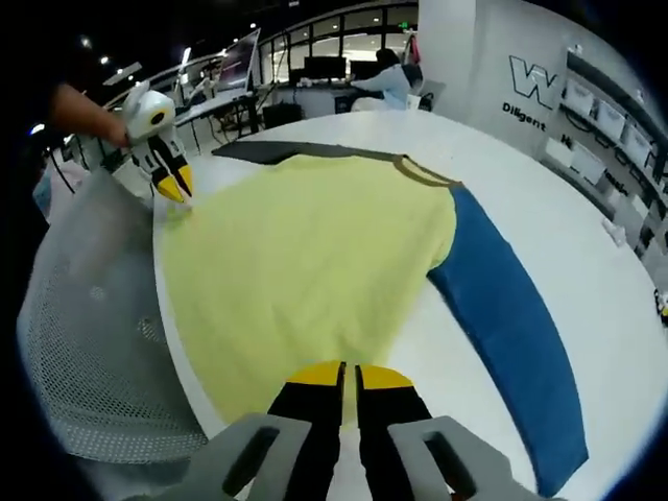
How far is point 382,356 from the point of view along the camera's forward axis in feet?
0.515

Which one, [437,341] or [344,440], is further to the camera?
[437,341]

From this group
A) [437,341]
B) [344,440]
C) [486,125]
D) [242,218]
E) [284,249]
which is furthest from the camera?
[486,125]

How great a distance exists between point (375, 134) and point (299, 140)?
7.87 inches

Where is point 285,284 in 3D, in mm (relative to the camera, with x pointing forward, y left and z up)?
(199, 56, -21)

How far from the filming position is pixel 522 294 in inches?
7.44

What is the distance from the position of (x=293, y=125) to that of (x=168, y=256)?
550mm

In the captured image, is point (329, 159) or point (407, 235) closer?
point (407, 235)

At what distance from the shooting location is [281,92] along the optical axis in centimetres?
208.4

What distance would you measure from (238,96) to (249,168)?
1.260 ft

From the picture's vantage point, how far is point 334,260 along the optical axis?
21.9cm

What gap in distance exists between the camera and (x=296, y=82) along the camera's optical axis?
2020mm

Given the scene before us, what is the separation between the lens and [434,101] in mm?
1564

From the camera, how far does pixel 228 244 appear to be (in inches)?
9.13

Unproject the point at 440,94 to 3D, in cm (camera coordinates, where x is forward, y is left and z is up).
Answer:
(148.3, -88.5, 155.8)

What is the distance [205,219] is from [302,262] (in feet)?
0.577

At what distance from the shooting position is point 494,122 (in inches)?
65.82

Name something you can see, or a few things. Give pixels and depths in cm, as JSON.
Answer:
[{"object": "grey sleeve", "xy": [277, 150], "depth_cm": 42.5}, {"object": "garment", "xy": [303, 271], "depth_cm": 20.9}, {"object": "blue sleeve", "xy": [501, 313], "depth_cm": 17.5}]
